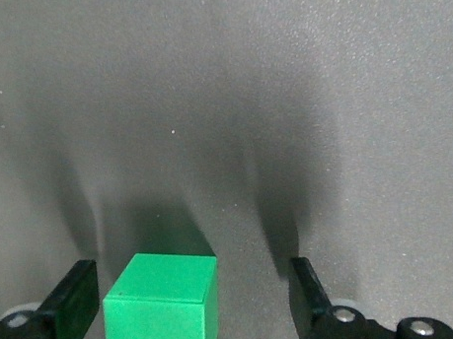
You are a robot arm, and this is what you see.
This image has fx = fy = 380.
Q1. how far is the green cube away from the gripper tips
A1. 4.2 centimeters.

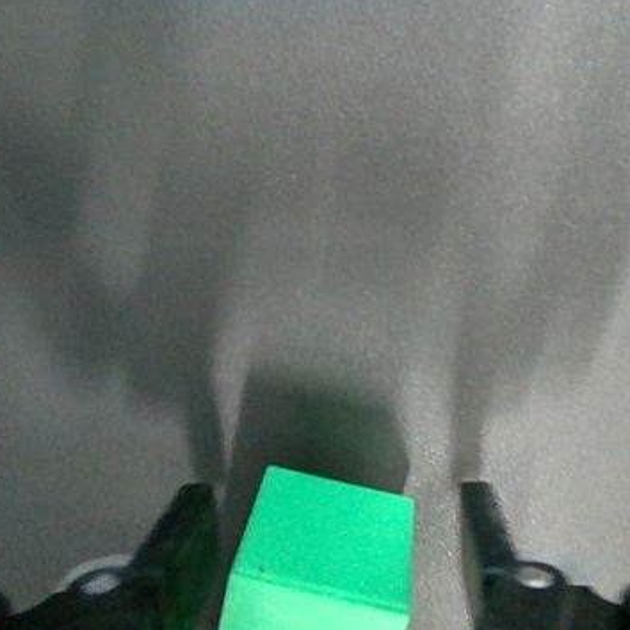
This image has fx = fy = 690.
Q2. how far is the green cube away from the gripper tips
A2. 3.7 centimeters.

